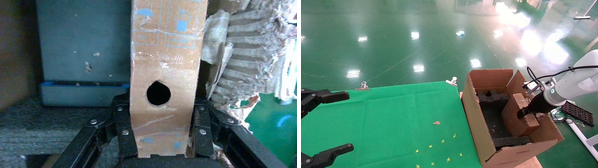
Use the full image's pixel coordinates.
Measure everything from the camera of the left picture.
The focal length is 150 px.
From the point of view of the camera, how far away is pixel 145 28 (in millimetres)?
99

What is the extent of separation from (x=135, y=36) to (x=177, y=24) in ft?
0.10

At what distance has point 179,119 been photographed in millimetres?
118

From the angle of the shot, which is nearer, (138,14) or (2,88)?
(138,14)

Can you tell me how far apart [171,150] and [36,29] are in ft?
0.79

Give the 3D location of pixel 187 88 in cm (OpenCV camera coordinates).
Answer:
(2.8, 0.2, 11.2)

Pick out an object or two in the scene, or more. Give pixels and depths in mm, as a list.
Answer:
- box [164, 70]: 107 mm

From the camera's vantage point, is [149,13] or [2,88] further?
[2,88]

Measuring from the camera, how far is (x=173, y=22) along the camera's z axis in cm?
10.0

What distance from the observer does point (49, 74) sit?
232 millimetres

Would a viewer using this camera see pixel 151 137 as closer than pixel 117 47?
Yes

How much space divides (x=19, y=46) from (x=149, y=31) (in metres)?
0.22

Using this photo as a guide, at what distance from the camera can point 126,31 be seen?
0.741 ft

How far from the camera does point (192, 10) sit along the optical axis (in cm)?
9.9

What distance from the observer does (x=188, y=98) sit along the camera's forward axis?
0.375 ft

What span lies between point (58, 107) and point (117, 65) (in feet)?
0.38

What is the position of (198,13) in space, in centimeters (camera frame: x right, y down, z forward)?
(3.2, -4.8, 10.0)

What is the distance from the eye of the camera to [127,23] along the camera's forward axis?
0.731 ft
